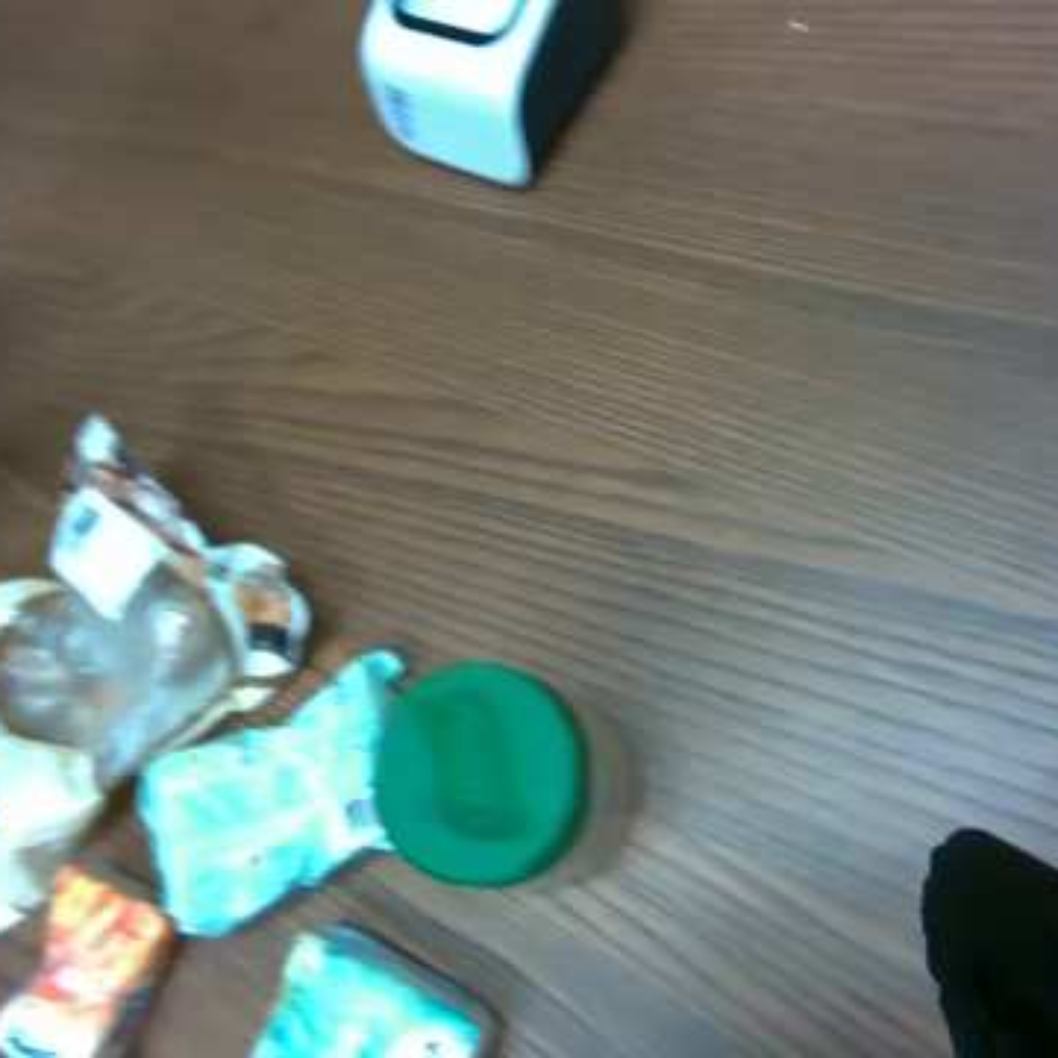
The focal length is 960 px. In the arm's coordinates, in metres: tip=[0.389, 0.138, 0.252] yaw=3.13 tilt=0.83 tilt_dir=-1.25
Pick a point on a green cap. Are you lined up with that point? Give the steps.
Green cap: pixel (483, 759)
Spot straight below the gripper: (731, 871)
Offset right in the image ≈ -0.061 m
Offset up in the image ≈ 0.031 m
Image right, in the arm's axes = (cos(yaw), sin(yaw)) = (cos(3.13), sin(3.13)) = (-1.000, 0.012)
Image up, in the arm's axes = (-sin(yaw), cos(yaw)) = (-0.012, -1.000)
Move = offset right × image right + offset up × image up = -0.061 × (-1.000, 0.012) + 0.031 × (-0.012, -1.000) = (0.061, -0.032) m
Target = tip + move = (0.389, 0.138) + (0.061, -0.032) = (0.450, 0.106) m
Distance to move = √(0.061² + (-0.032)²) = 0.069 m
Lined up (within 0.02 m)? 0.069 ≥ 0.02, so no
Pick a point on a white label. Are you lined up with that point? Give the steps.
White label: pixel (104, 556)
Spot straight below the gripper: (731, 871)
Offset right in the image ≈ -0.244 m
Offset up in the image ≈ 0.125 m
Image right, in the arm's axes = (cos(yaw), sin(yaw)) = (cos(3.13), sin(3.13)) = (-1.000, 0.012)
Image up, in the arm's axes = (-sin(yaw), cos(yaw)) = (-0.012, -1.000)
Move = offset right × image right + offset up × image up = -0.244 × (-1.000, 0.012) + 0.125 × (-0.012, -1.000) = (0.242, -0.128) m
Target = tip + move = (0.389, 0.138) + (0.242, -0.128) = (0.631, 0.010) m
Distance to move = √(0.242² + (-0.128)²) = 0.274 m
Lined up (within 0.02 m)? 0.274 ≥ 0.02, so no
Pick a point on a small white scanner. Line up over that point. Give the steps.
Small white scanner: pixel (483, 69)
Spot straight below the gripper: (731, 871)
Offset right in the image ≈ -0.069 m
Offset up in the image ≈ 0.320 m
Image right, in the arm's axes = (cos(yaw), sin(yaw)) = (cos(3.13), sin(3.13)) = (-1.000, 0.012)
Image up, in the arm's axes = (-sin(yaw), cos(yaw)) = (-0.012, -1.000)
Move = offset right × image right + offset up × image up = -0.069 × (-1.000, 0.012) + 0.320 × (-0.012, -1.000) = (0.065, -0.321) m
Target = tip + move = (0.389, 0.138) + (0.065, -0.321) = (0.454, -0.183) m
Distance to move = √(0.065² + (-0.321)²) = 0.328 m
Already lined up (within 0.02 m)? 0.328 ≥ 0.02, so no
